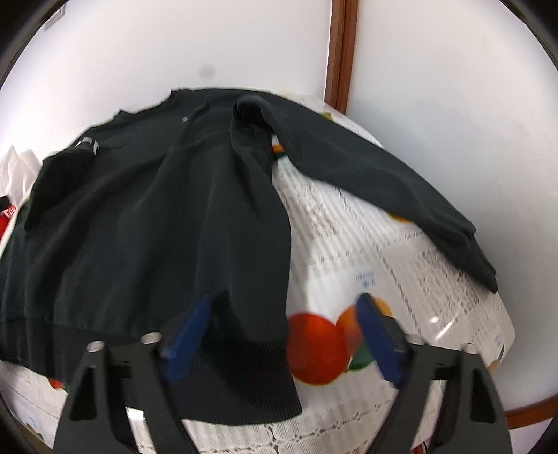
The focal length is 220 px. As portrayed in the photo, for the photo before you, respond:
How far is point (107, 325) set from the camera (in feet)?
0.357

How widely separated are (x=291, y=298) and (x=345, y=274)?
0.047m

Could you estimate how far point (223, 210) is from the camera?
0.172 m

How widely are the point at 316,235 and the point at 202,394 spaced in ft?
0.490

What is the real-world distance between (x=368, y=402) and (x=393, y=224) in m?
0.164

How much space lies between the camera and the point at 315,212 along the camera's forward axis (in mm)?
204

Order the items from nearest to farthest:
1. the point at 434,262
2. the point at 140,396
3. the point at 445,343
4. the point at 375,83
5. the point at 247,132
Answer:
the point at 140,396 → the point at 445,343 → the point at 434,262 → the point at 247,132 → the point at 375,83

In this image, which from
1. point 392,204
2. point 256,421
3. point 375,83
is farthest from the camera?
point 375,83

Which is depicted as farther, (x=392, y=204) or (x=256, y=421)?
(x=392, y=204)

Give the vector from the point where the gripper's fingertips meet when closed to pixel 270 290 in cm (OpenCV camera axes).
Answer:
(-0.9, -0.4, 0.2)

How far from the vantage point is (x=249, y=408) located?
0.312ft

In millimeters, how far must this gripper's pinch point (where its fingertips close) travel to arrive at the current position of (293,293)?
22

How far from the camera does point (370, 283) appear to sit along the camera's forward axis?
155 millimetres

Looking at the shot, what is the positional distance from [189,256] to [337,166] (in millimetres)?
185

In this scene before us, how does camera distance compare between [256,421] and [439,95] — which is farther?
[439,95]

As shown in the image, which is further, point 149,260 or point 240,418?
point 149,260

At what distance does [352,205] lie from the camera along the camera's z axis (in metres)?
0.212

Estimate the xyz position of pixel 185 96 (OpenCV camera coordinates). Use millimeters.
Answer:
(-238, -346, 403)

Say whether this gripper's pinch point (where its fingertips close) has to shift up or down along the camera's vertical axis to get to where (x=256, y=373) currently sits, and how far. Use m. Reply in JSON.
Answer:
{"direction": "down", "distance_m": 0.042}

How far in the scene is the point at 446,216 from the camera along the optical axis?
18.9 centimetres

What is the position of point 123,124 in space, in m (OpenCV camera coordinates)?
(-0.384, -0.274, 0.360)

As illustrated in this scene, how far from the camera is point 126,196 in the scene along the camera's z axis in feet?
0.638

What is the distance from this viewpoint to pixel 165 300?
12.8 centimetres

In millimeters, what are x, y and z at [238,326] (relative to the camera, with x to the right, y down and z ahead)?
(-25, 51, 115)

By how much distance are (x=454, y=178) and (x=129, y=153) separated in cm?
54.5

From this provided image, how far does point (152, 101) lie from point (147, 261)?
1.619 feet

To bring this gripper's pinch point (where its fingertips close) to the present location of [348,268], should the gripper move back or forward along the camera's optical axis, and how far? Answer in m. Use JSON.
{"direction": "forward", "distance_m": 0.035}
